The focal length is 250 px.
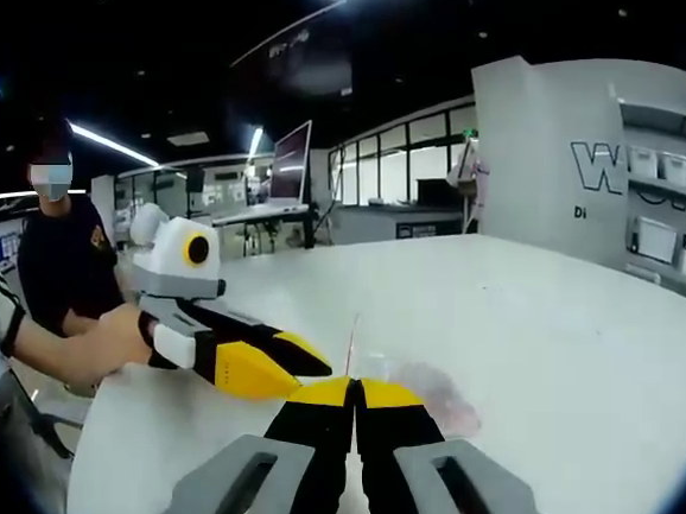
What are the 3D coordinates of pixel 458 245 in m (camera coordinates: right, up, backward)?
(0.418, 0.045, -0.842)

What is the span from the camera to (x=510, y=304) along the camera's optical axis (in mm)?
351

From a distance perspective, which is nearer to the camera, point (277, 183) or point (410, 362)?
point (410, 362)

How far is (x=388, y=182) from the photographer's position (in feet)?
16.408

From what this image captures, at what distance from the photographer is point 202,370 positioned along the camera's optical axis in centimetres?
11.2

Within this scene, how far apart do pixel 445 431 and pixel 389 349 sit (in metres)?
0.125

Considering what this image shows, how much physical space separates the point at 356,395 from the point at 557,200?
110.62 inches

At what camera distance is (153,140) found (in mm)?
3718

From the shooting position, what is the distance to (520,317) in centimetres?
30.3

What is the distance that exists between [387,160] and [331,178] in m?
1.364

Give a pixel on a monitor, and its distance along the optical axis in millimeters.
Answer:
(286, 157), 775 millimeters

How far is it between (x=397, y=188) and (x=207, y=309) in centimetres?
501.0

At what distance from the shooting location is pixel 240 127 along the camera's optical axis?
4335 mm

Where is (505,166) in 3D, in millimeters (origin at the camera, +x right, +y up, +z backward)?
(1772, 1008, -2221)

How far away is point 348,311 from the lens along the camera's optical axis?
36.4cm

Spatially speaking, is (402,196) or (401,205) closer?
(401,205)

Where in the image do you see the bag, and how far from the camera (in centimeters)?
(429, 398), 18.5 centimeters

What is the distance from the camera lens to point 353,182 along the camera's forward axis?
5.650 meters

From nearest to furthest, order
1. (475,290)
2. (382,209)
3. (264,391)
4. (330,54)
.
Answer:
(264,391) → (475,290) → (330,54) → (382,209)
